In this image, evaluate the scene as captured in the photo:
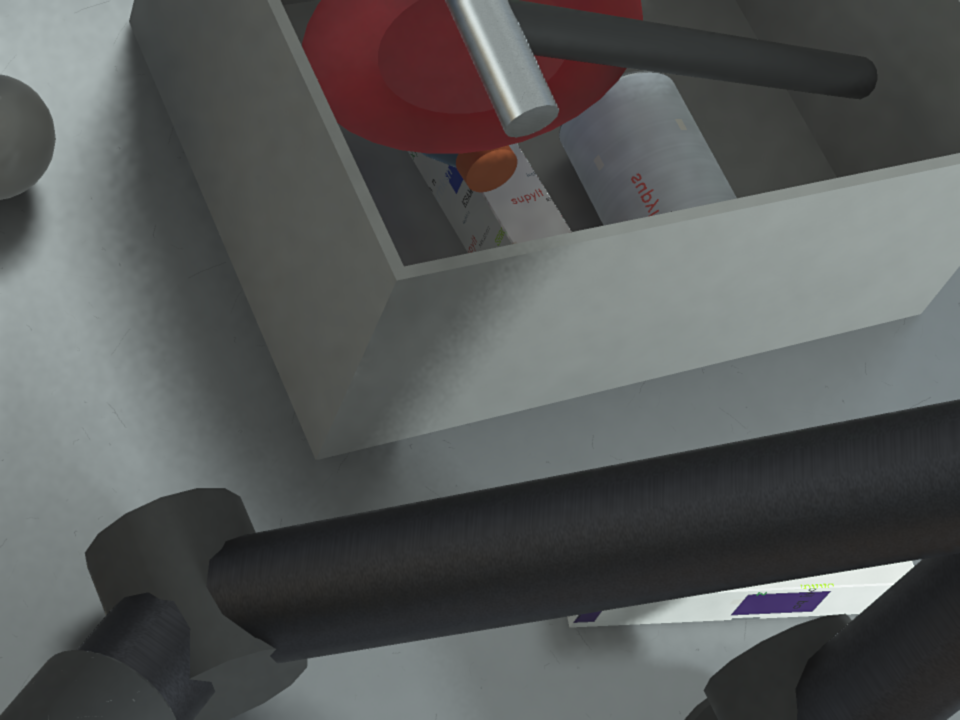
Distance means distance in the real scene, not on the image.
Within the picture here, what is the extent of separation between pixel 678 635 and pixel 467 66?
319 mm

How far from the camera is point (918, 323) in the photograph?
1.34 meters

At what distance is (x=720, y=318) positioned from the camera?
48.36 inches

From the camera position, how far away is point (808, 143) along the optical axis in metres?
1.39

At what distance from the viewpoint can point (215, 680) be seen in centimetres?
101.0

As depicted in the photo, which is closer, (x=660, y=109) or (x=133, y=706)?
(x=133, y=706)

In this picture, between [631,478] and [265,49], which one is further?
[265,49]

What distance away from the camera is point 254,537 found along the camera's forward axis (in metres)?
1.02

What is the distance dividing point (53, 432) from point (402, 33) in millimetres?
282

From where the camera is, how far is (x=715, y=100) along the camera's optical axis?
1.39 metres

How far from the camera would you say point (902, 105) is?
51.63 inches

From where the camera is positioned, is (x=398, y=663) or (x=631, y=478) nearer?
(x=631, y=478)

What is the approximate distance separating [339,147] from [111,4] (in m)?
0.29

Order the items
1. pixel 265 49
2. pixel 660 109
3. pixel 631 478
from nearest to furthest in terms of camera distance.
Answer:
1. pixel 631 478
2. pixel 265 49
3. pixel 660 109

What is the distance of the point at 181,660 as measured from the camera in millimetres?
994

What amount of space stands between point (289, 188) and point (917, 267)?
0.38 m

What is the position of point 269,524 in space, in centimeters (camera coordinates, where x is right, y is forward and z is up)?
(-10.8, 114.4, -8.4)

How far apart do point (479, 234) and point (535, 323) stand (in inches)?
5.08

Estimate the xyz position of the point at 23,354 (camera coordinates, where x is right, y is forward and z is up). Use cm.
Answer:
(-23.6, 115.7, 0.3)

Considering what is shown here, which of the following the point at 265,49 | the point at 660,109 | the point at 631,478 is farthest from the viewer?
the point at 660,109

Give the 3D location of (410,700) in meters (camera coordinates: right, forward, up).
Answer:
(-0.035, 1.114, -0.169)

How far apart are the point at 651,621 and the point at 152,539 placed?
0.29 meters

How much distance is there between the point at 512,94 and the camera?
1.02 meters
